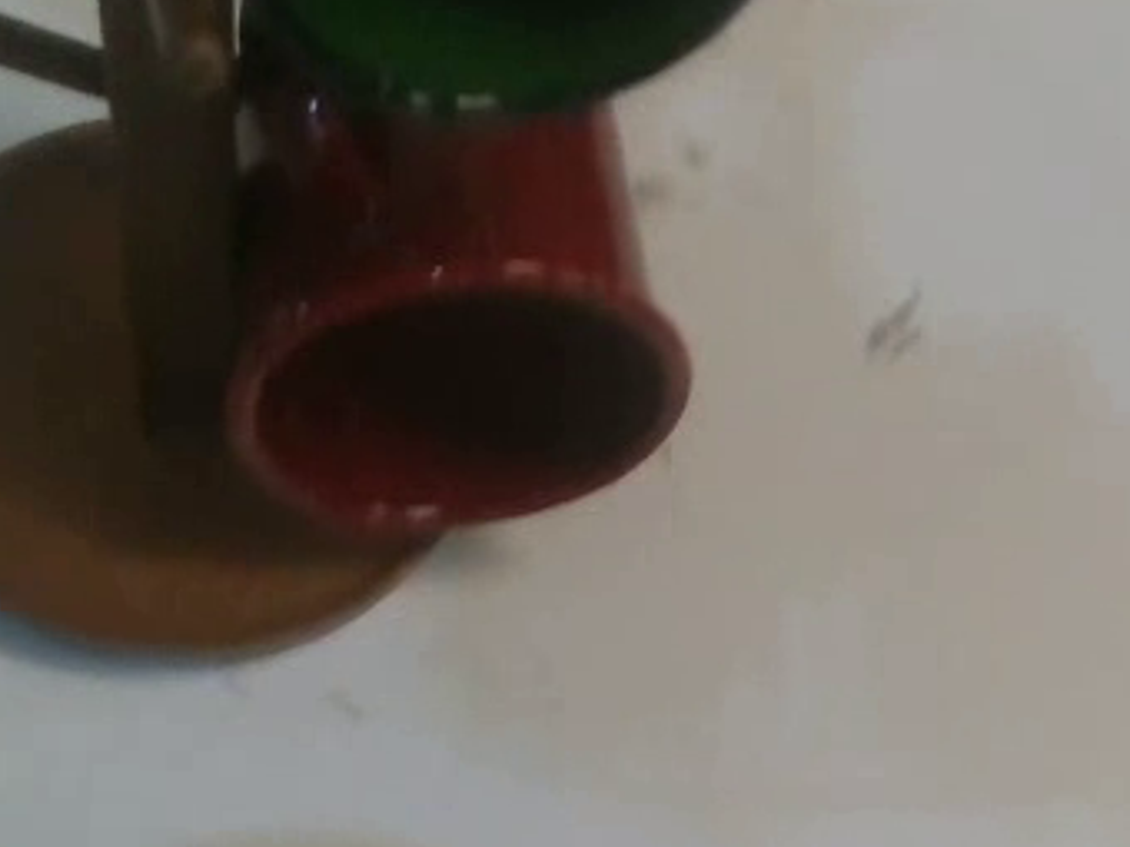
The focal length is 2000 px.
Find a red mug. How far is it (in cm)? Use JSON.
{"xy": [456, 350], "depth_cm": 49.4}
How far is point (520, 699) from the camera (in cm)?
50.7
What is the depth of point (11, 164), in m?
0.508
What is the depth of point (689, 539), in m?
0.537
